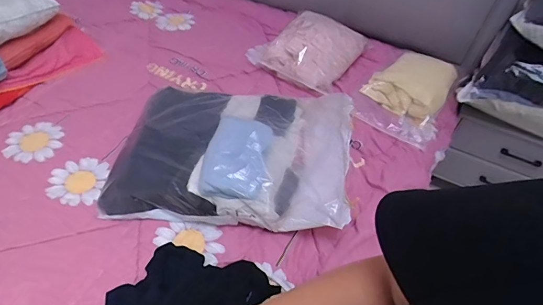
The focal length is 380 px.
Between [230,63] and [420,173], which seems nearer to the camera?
[420,173]

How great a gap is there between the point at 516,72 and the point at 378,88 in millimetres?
356

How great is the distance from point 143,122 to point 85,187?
241 millimetres

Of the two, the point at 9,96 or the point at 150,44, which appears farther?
the point at 150,44

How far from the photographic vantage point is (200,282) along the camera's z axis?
0.839m

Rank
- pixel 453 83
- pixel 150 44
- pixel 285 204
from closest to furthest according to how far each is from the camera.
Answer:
1. pixel 285 204
2. pixel 453 83
3. pixel 150 44

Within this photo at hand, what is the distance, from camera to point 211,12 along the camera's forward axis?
156.6cm

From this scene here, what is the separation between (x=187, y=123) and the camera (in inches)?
40.83

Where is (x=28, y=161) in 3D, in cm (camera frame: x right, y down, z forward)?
(-70.8, 2.7, 106.2)

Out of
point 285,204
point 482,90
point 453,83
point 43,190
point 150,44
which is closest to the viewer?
point 285,204

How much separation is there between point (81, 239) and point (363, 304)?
805 mm

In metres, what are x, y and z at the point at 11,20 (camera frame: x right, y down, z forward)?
(-0.820, -0.418, 1.151)

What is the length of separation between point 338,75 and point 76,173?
86.3cm

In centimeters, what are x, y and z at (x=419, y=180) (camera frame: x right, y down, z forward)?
(40.8, 7.8, 111.4)

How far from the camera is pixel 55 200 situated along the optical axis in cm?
98.7

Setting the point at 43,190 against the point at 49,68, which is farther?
the point at 49,68

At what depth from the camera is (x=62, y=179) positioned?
102.8 cm

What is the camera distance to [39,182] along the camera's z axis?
1.017m

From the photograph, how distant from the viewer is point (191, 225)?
0.971 meters

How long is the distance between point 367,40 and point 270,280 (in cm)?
89.5

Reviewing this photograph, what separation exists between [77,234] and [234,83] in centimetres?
69.1

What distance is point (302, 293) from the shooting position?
0.433 m

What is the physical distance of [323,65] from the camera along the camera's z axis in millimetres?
1252
